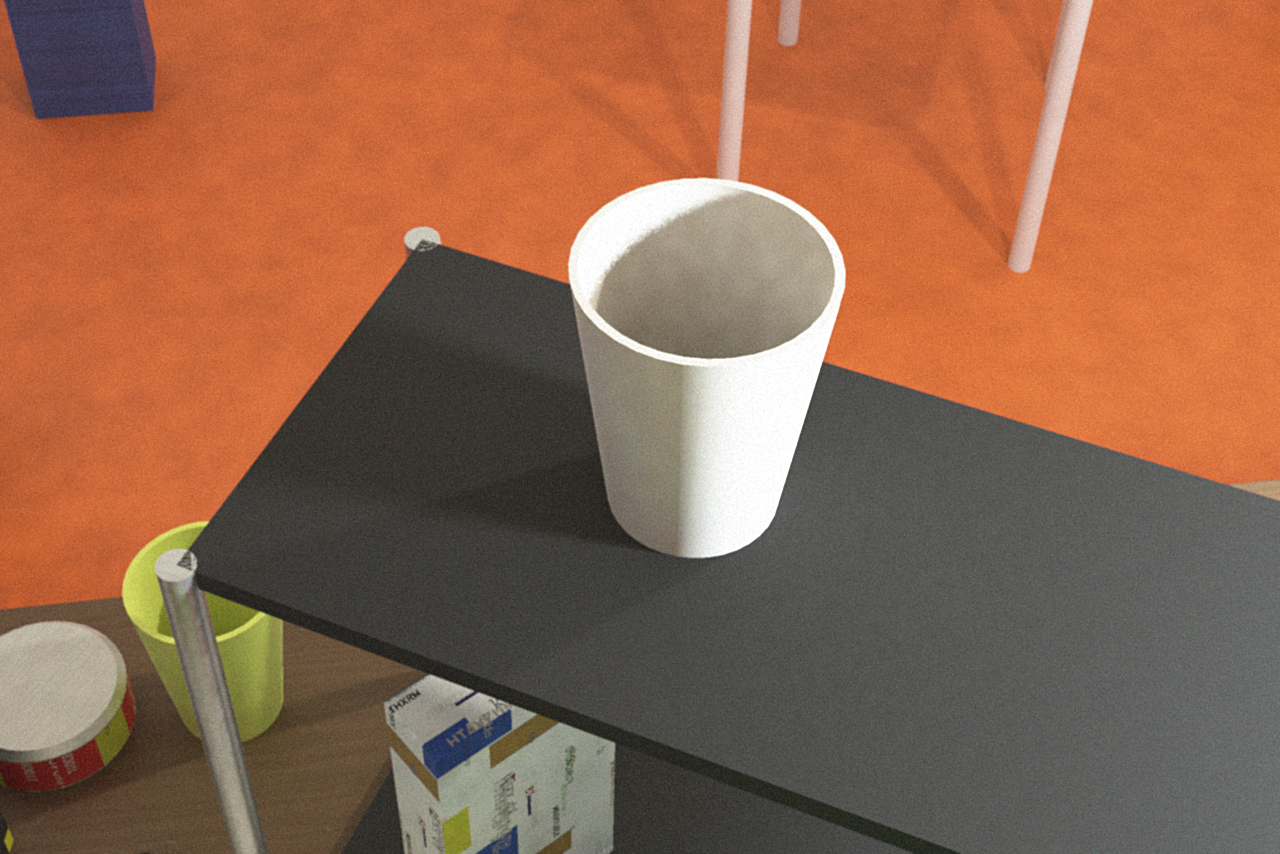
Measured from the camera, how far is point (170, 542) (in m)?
0.918

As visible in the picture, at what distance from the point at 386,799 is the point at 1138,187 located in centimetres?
179.7

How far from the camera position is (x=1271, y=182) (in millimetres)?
2475

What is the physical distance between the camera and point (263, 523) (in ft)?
2.171

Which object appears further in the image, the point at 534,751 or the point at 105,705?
the point at 105,705

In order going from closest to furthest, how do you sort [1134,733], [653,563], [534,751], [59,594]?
[1134,733]
[653,563]
[534,751]
[59,594]

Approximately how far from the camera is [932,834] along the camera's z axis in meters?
0.583

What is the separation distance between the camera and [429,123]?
252.1cm

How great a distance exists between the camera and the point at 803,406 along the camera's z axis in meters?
0.614

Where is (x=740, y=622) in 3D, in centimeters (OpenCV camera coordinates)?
(3.4, 6.6, 63.7)

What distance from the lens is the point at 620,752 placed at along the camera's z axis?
943 mm

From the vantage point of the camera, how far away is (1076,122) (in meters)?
2.552

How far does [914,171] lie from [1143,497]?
1.841 meters

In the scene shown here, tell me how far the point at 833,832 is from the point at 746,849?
4.4 cm

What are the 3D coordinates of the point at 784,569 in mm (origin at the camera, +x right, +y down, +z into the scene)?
(50, 50, 653)

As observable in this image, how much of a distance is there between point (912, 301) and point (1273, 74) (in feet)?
2.398

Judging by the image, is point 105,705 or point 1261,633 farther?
point 105,705
